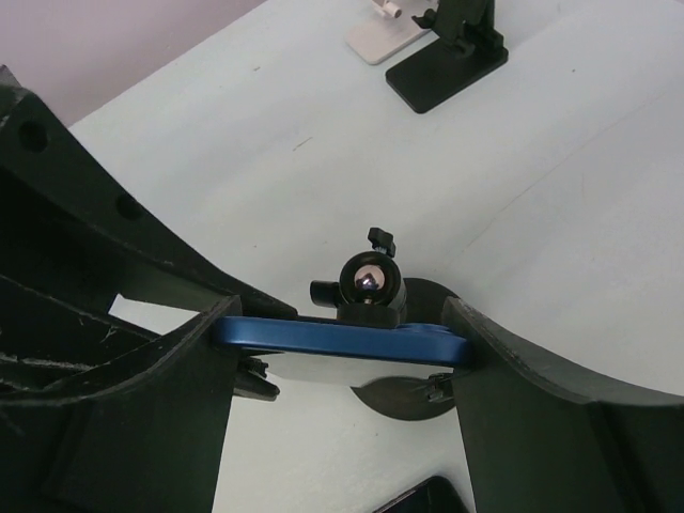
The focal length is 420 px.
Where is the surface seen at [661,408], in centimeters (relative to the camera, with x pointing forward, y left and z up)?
(4.6, -3.5, -1.7)

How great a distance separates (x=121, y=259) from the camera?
0.144 m

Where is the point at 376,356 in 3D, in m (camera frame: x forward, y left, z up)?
(0.107, -0.008, -0.025)

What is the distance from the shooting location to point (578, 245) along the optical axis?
0.338 metres

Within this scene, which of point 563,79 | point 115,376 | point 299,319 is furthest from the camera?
point 563,79

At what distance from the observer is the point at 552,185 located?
36.3 cm

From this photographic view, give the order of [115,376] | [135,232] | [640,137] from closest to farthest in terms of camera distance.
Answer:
1. [115,376]
2. [135,232]
3. [640,137]

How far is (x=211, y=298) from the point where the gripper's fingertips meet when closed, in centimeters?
5.3

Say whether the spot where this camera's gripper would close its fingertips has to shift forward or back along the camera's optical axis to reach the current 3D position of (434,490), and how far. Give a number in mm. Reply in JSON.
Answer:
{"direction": "forward", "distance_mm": 137}

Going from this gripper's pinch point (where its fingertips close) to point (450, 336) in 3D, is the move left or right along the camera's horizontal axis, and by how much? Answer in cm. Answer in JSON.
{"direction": "right", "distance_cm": 2.8}

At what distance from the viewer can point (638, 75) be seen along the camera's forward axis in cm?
38.6

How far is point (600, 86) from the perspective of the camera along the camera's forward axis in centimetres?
39.1

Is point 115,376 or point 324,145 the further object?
point 324,145

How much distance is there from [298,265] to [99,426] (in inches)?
12.87

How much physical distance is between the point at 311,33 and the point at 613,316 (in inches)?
17.66

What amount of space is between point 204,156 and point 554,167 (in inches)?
14.18

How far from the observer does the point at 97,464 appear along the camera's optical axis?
63 mm

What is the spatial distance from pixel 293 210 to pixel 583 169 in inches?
10.47

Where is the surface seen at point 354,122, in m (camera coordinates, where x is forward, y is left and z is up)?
(0.439, -0.008, 0.145)

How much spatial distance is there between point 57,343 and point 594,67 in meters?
0.477

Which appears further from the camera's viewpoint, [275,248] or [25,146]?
[275,248]

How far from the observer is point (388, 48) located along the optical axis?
46.2 centimetres

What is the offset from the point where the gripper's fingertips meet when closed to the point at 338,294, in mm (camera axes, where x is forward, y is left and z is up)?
(48, 3, 0)

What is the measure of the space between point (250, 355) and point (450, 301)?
68 millimetres

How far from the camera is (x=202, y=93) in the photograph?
0.512m

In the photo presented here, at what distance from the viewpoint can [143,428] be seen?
0.075m

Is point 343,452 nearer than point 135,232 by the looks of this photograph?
No
